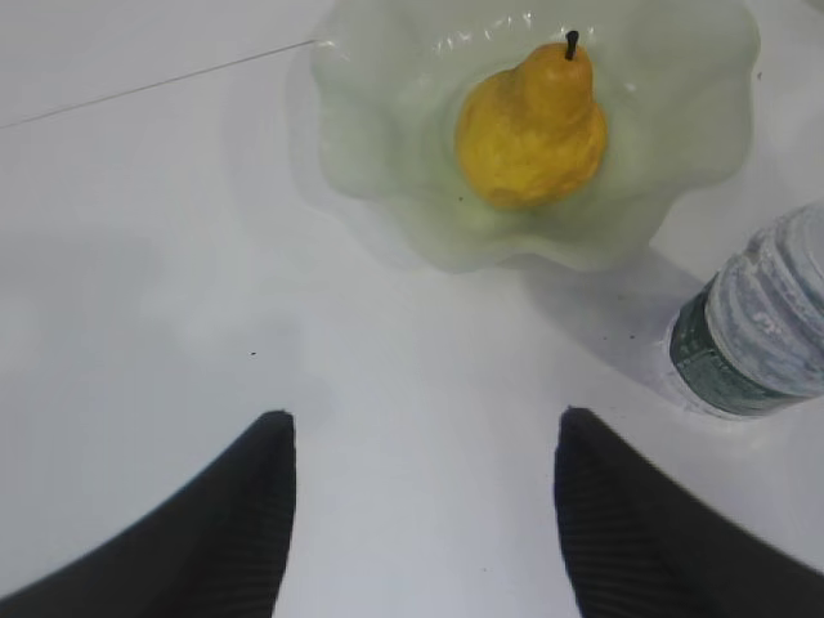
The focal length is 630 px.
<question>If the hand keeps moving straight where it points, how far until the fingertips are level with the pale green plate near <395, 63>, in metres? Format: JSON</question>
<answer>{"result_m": 0.284}</answer>
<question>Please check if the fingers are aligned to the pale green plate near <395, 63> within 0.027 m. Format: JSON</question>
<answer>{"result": false}</answer>
